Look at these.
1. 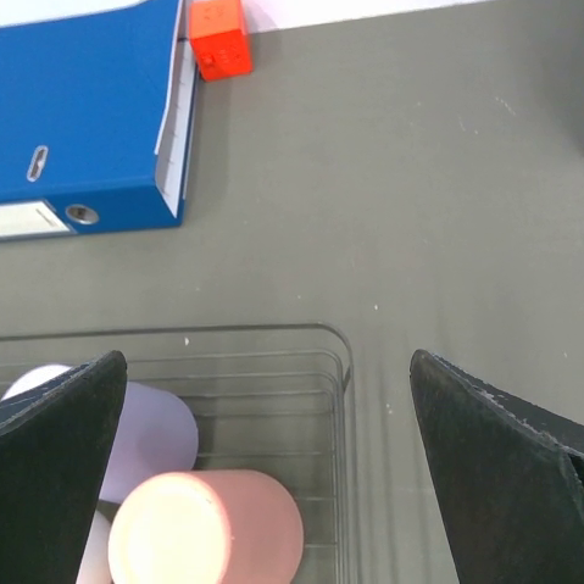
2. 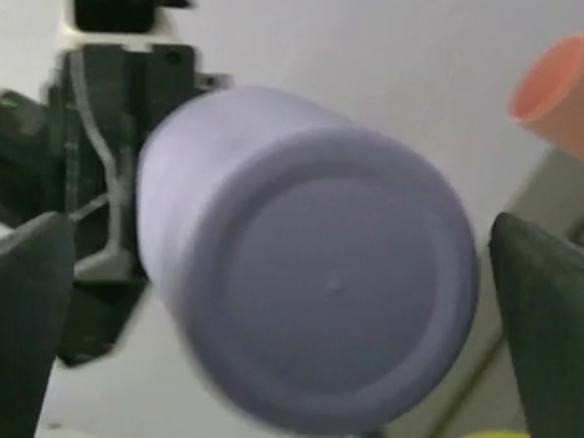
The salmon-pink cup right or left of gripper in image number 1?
left

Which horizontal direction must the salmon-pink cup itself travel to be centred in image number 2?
left

